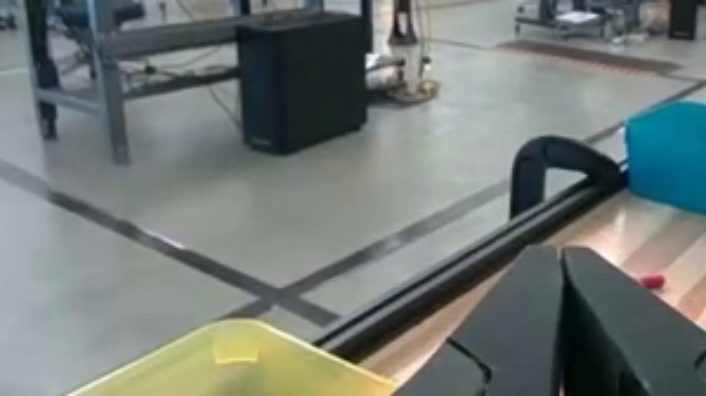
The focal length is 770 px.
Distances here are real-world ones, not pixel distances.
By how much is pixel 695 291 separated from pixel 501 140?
3301mm

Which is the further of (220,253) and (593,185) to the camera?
(220,253)

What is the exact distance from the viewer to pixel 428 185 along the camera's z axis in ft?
10.521

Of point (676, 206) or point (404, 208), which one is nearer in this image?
point (676, 206)

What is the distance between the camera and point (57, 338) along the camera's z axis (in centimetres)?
221.8

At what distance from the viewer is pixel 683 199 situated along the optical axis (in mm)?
637

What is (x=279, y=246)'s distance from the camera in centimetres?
269.0

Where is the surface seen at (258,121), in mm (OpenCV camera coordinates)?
(-418, -359, 3667)

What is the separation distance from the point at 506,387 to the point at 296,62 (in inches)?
138.58

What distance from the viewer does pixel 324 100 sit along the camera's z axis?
3.687m

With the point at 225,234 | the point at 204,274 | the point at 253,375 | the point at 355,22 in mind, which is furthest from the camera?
the point at 355,22

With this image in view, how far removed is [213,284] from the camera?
97.41 inches

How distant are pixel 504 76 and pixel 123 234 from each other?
109.66 inches

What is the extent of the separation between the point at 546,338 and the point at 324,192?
308.5cm

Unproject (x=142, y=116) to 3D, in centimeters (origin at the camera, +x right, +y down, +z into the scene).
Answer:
(-105.9, -42.9, 420.9)

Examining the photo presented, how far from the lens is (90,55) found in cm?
376.0

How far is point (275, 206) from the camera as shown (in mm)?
3039

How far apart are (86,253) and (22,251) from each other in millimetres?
202

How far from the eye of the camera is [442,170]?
3361mm

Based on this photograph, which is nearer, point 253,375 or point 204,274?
point 253,375

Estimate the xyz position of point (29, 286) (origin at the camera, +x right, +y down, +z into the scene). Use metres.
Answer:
(-0.938, 0.257, 2.505)

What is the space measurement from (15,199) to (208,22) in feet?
3.642

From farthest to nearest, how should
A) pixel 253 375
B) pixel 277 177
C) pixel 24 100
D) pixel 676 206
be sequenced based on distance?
pixel 24 100
pixel 277 177
pixel 676 206
pixel 253 375
